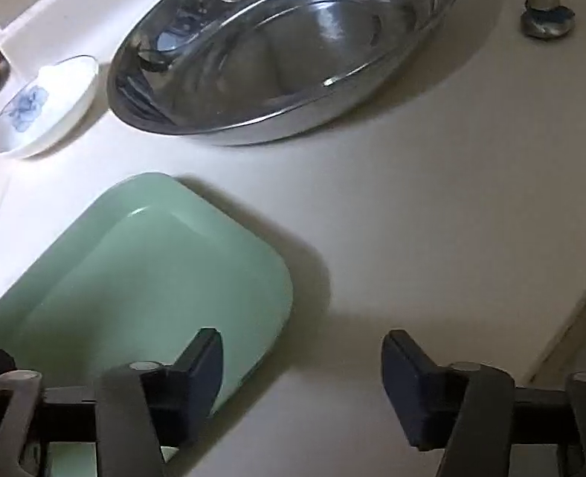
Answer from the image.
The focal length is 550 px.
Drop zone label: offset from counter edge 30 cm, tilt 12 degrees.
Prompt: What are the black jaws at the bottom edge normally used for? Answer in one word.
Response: Gripping

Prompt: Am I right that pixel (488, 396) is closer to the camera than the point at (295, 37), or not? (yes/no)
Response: yes

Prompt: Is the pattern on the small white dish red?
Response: No, the pattern on the small white dish is blue.

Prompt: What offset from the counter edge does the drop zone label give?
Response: The label gives an offset of 30 cm from the counter edge.

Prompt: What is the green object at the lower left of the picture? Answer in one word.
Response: Tray

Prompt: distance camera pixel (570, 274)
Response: 17.1 cm

